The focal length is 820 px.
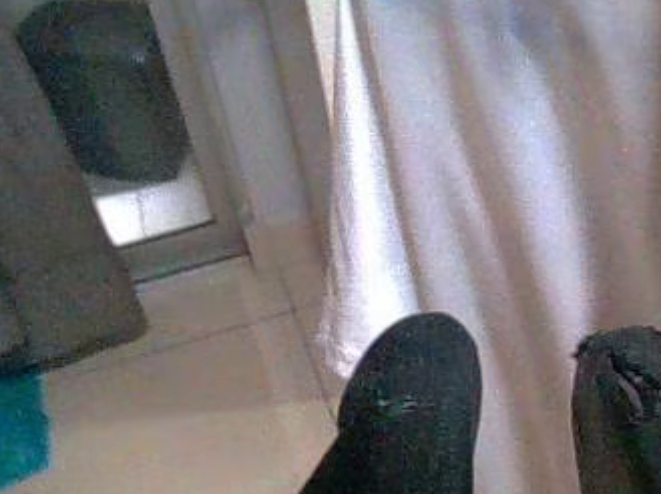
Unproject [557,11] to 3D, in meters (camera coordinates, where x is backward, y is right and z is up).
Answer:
(-0.268, 0.075, 0.078)

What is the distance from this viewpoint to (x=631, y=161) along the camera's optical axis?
280 millimetres

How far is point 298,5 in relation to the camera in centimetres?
92.7

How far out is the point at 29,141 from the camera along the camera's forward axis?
45.17 inches

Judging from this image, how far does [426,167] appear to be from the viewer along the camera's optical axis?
1.095 ft

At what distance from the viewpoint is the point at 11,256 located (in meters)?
1.219

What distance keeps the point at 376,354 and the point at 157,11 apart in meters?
1.226

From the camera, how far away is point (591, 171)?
0.295 meters

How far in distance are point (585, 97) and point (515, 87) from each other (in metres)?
0.027

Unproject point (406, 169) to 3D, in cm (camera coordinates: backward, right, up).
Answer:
(-33.7, 3.2, 3.1)

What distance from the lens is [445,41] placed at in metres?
0.299

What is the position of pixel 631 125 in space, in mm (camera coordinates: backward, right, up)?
(-272, 103, 42)

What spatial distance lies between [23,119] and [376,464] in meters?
1.145

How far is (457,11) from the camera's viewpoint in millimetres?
290

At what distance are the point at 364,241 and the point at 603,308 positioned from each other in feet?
0.343

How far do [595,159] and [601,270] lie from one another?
50 mm

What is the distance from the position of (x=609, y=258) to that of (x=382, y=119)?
0.345ft

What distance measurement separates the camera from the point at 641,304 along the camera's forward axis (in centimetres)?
31.2
